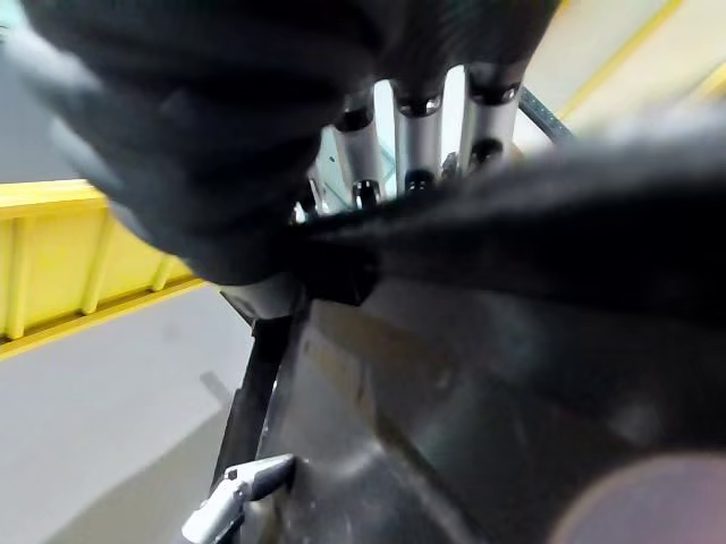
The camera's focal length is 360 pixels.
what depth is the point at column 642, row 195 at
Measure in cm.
~5.0 centimeters

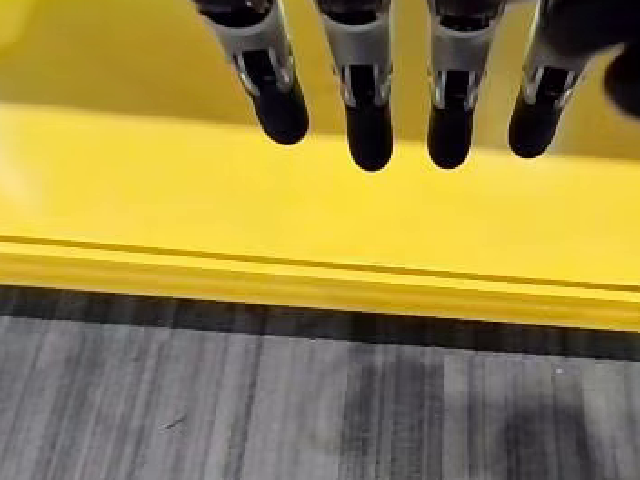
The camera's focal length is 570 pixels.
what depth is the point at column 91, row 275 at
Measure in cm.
~47.1 centimeters

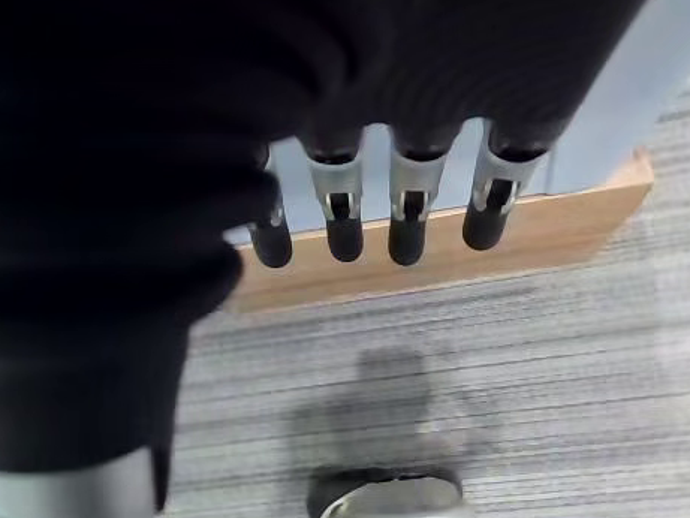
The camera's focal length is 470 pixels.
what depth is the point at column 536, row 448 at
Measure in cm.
~53.1 centimeters

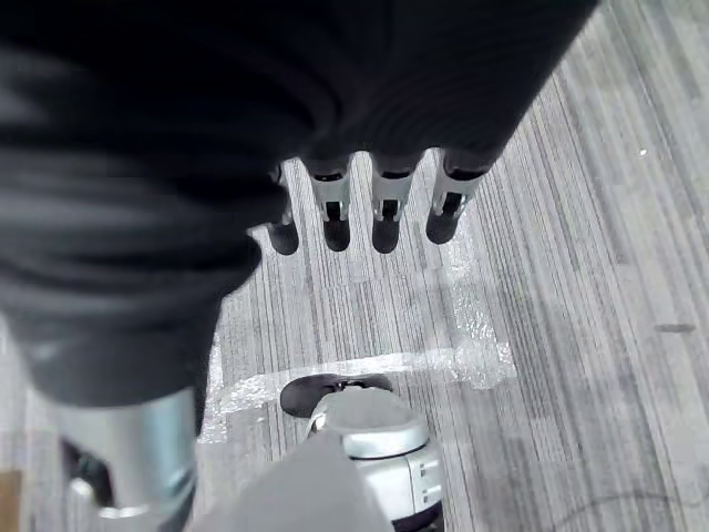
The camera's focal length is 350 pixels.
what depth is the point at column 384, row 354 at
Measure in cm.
~59.9 centimeters

